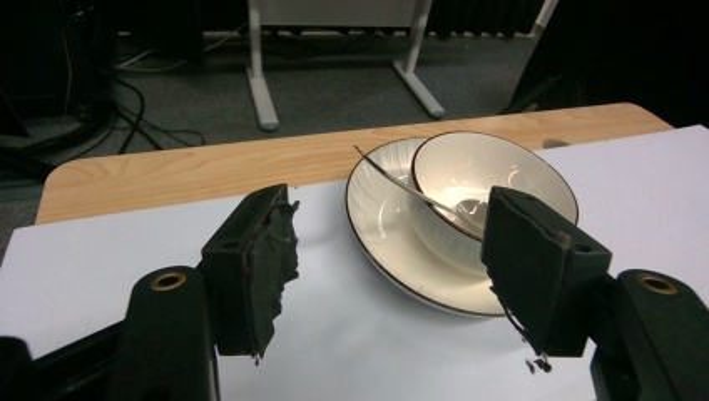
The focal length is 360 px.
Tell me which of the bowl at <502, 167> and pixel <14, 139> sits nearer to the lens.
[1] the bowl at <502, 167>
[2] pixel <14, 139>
1
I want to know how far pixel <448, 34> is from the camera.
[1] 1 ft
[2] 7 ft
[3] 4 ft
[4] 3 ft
2
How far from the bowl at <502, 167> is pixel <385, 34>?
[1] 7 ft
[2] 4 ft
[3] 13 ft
1
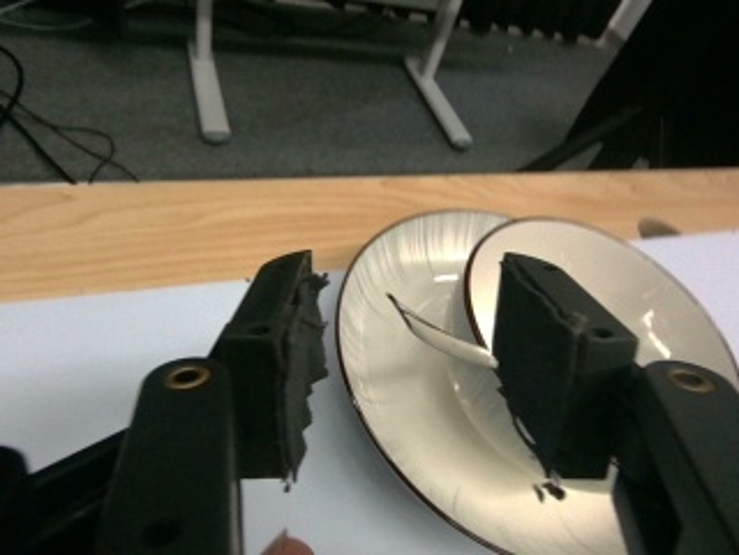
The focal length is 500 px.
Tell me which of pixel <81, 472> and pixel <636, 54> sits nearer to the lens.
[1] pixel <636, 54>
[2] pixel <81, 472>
2
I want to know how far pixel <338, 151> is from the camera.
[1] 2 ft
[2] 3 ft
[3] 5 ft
3
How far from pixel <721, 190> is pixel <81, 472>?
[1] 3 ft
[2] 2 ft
2
